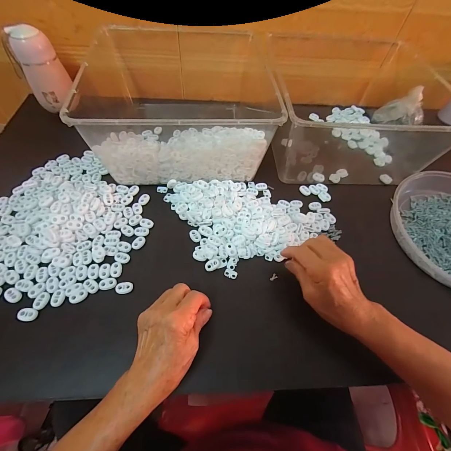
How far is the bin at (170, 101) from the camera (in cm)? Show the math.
Edge pixels: (59, 112), (287, 112)
Actual span ≈ 43.0 cm
Span in pixels = 287 − 59 = 228 px
Focal length ≈ 240 px
Depth = focal length × actual span ÷ span in pixels = 240 × 43.0 ÷ 228 = 45.3 cm
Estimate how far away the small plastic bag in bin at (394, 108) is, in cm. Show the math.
Edge pixels: (371, 118), (423, 118)
Actual span ≈ 12.0 cm
Span in pixels = 423 − 371 = 52 px
Depth = focal length × actual span ÷ span in pixels = 240 × 12.0 ÷ 52 = 55.4 cm
